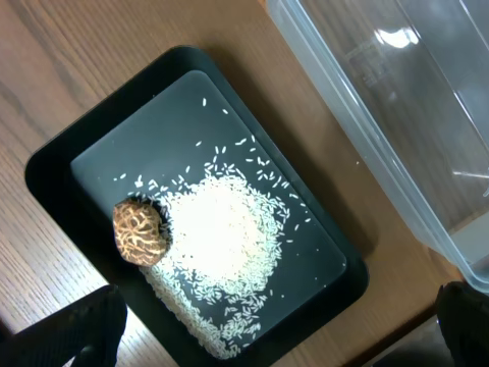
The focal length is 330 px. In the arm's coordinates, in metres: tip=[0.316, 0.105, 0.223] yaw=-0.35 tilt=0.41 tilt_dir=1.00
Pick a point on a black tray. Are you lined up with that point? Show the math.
Black tray: at (77, 166)
Spot straight below the gripper: (259, 205)
Offset right in the image: about -0.172 m
Offset up in the image: about 0.037 m
Image right, in the arm's axes = (cos(yaw), sin(yaw)) = (cos(-0.35), sin(-0.35)) = (0.939, -0.343)
Image up, in the arm's axes = (-sin(yaw), cos(yaw)) = (0.343, 0.939)
Move = offset right * image right + offset up * image up = -0.172 * (0.939, -0.343) + 0.037 * (0.343, 0.939) = (-0.149, 0.094) m
Goal = tip + move = (0.316, 0.105) + (-0.149, 0.094) = (0.167, 0.199) m
Length of the move = sqrt((-0.149)^2 + 0.094^2) = 0.176 m
Lined up (within 0.02 m)? 0.176 >= 0.02, so no
